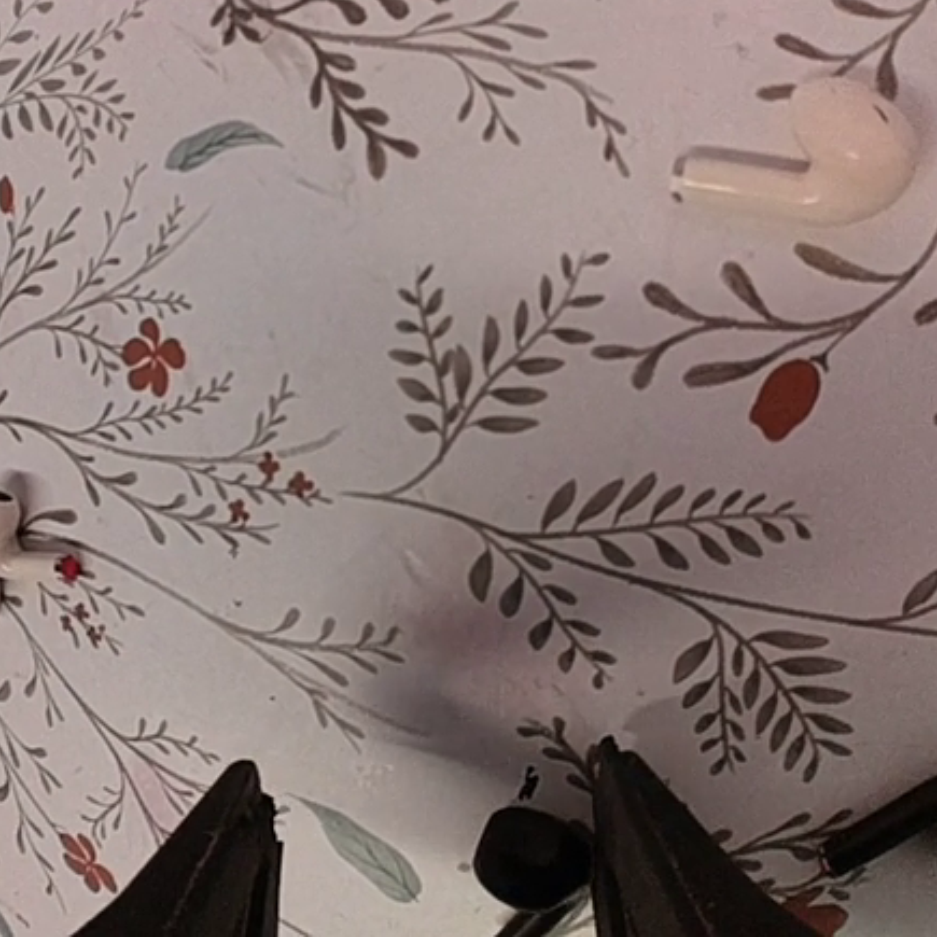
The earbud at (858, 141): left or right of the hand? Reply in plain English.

For alignment with the earbud at (858, 141), the direction of travel is right.

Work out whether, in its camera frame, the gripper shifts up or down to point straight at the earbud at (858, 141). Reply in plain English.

To be aimed dead at the earbud at (858, 141), I should move in my camera view up.

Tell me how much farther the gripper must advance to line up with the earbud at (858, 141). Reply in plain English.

Depth-wise, along the approach, the earbud at (858, 141) lies in front of the fingers by 0.015 m.

